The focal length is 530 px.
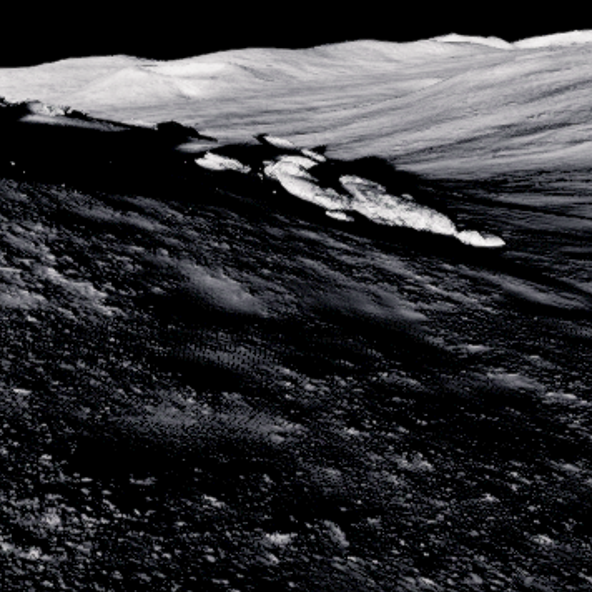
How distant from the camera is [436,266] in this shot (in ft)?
24.7

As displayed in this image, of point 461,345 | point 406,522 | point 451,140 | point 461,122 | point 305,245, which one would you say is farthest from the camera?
point 461,122

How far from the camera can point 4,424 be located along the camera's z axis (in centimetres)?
298

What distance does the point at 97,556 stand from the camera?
2.25 m

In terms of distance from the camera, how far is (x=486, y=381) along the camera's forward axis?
4.52 m

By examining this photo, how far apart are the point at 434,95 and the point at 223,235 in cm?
7627

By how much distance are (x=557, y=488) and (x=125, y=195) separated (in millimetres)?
6552

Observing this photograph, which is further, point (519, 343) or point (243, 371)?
point (519, 343)

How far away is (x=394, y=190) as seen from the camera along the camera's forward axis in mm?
16351

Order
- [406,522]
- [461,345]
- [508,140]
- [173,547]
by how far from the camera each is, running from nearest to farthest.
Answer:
[173,547], [406,522], [461,345], [508,140]

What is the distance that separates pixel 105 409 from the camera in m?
3.25

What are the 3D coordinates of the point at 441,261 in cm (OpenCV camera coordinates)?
(220, -52, 778)

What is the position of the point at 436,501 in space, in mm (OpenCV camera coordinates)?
(777, 1116, 2875)

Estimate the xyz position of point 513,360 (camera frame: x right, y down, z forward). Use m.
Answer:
(2.09, 0.61, 4.93)

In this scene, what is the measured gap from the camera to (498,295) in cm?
686

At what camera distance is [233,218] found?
7874 millimetres

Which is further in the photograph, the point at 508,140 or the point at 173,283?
the point at 508,140

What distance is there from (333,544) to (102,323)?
2.72 metres

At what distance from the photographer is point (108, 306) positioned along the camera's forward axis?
465 cm

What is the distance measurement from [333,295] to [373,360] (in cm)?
150

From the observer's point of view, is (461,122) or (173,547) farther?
(461,122)

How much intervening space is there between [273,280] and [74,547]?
12.8 ft

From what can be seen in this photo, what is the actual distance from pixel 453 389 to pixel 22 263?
3941 millimetres
